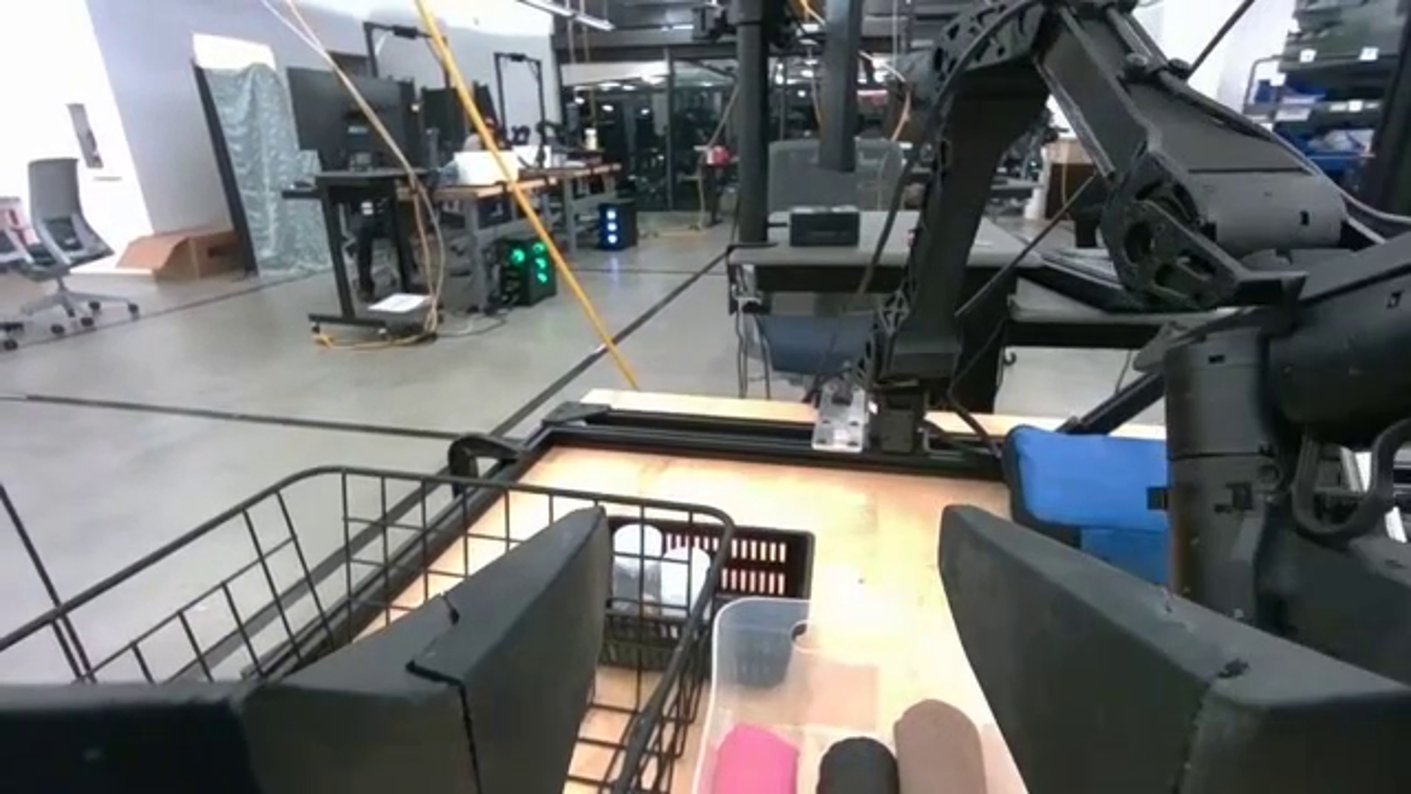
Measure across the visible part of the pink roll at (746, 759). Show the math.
Real span ≈ 3.9 cm
Endpoints: (715, 759), (796, 759)
Span in the image = 796 - 715 = 81 px
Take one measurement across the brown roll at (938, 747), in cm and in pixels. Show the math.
Real span ≈ 3.8 cm
Endpoints: (898, 753), (979, 743)
Span in the image = √((979 - 898)² + (753 - 743)²) = 82 px
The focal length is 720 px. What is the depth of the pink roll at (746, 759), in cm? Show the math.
Distance = focal length × real span / span in the image = 720 × 3.9 / 81 = 34.7 cm
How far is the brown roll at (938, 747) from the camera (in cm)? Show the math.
Distance = focal length × real span / span in the image = 720 × 3.8 / 82 = 33.4 cm
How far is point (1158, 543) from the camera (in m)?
0.508
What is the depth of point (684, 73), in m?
5.406
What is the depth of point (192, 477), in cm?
253.5
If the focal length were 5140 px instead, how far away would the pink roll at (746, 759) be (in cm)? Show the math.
Distance = focal length × real span / span in the image = 5140 × 3.9 / 81 = 247.5 cm
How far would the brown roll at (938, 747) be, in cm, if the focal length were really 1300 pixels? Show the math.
Distance = focal length × real span / span in the image = 1300 × 3.8 / 82 = 60.2 cm
